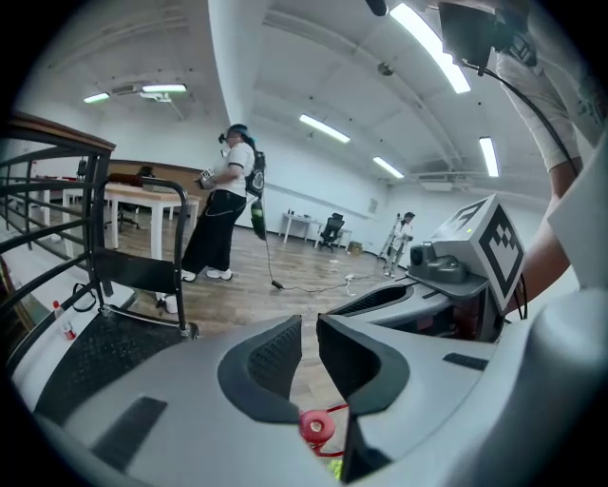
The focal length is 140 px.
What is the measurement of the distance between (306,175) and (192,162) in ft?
10.931

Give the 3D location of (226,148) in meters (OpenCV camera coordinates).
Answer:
(-2.260, -2.615, 3.207)

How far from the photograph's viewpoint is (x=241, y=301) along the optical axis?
113.3 centimetres

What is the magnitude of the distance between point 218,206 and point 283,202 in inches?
129.93

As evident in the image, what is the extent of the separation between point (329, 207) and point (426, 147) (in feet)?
10.997

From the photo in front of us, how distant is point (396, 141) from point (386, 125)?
2.135ft

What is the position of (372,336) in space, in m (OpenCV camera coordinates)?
(0.035, 0.050, 0.067)

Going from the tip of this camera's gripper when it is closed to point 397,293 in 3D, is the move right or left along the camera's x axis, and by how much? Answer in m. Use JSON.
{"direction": "right", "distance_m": 0.085}

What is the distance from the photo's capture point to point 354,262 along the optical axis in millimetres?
3743

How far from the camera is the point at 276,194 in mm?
4094

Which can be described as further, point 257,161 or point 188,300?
point 257,161

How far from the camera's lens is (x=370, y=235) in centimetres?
569.1

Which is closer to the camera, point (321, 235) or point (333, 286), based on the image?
point (333, 286)

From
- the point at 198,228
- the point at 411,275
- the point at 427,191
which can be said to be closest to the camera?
the point at 411,275

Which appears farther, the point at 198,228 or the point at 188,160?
the point at 188,160

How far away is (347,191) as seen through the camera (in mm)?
4755

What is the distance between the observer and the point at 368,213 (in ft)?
17.470

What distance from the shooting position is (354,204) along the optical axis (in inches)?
197.48

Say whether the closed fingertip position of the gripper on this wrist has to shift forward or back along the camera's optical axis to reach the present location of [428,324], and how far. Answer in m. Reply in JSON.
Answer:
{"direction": "back", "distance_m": 0.029}

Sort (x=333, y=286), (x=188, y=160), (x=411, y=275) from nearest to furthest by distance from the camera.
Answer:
(x=411, y=275)
(x=333, y=286)
(x=188, y=160)

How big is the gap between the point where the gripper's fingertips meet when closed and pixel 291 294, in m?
1.464

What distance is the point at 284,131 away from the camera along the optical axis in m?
3.509

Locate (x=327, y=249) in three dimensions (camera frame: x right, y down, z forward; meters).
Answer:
(0.555, 0.167, 4.385)

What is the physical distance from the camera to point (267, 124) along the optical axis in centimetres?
322.5

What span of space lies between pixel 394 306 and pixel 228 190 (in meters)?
1.311

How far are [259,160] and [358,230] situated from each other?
488.3 centimetres

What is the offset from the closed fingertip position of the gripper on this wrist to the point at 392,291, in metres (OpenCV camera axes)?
(0.081, -0.003, 0.028)
